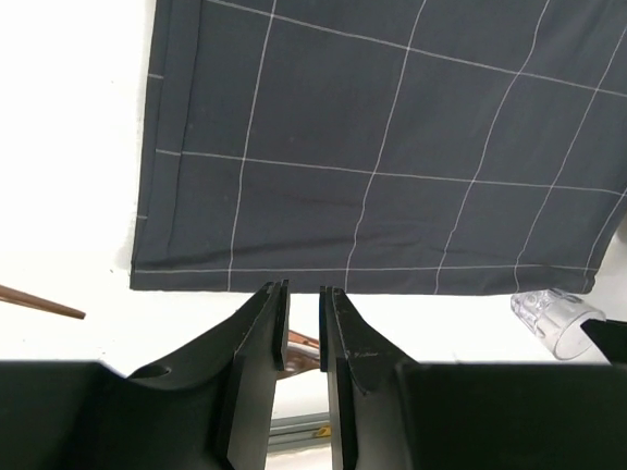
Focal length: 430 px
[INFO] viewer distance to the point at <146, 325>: 32.4 centimeters
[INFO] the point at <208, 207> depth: 29.3 centimeters
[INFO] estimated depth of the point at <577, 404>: 3.1 centimeters
